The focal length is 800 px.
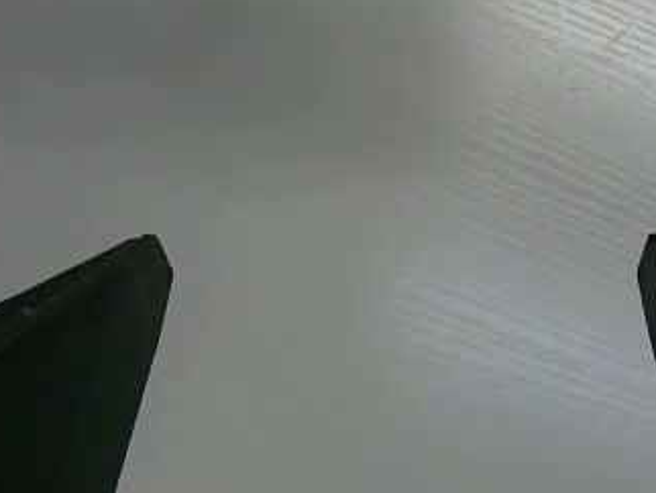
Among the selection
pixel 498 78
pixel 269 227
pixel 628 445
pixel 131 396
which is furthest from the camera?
pixel 628 445

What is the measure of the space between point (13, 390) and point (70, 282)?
0.077 feet

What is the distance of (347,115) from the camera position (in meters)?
0.262

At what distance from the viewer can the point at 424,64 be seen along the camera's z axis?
0.253m

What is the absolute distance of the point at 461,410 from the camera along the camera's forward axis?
310 millimetres

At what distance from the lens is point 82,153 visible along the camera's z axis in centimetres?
27.2

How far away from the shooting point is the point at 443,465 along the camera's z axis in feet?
1.052

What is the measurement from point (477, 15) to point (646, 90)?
0.208 feet

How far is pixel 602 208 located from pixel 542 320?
0.048m

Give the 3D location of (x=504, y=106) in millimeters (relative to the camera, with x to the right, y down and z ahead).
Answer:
(59, -46, 258)

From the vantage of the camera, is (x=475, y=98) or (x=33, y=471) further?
(x=475, y=98)

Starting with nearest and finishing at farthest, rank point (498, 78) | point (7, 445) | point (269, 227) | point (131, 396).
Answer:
1. point (7, 445)
2. point (131, 396)
3. point (498, 78)
4. point (269, 227)

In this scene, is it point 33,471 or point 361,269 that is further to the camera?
point 361,269

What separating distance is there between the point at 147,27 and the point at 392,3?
0.077 metres

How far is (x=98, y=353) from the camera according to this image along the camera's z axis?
0.126 metres

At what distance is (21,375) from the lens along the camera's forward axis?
0.105m

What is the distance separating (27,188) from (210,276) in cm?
6.7

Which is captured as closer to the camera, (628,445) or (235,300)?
(235,300)

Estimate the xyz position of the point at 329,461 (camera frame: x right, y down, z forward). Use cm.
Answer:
(0.2, 8.2, 32.1)

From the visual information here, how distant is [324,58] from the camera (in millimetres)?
254

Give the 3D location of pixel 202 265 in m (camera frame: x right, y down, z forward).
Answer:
(-0.043, 0.006, 0.288)

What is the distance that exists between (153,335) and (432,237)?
5.77 inches

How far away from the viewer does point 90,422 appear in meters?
0.124
